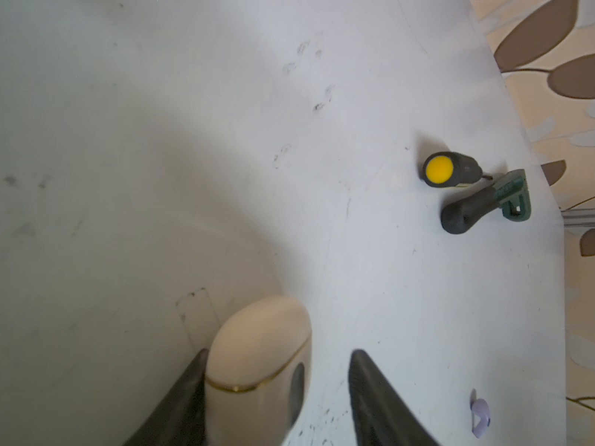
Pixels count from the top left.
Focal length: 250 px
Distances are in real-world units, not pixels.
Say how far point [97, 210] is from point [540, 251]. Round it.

~0.64 m

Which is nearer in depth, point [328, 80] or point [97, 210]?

point [97, 210]

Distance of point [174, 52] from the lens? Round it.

~0.09 m

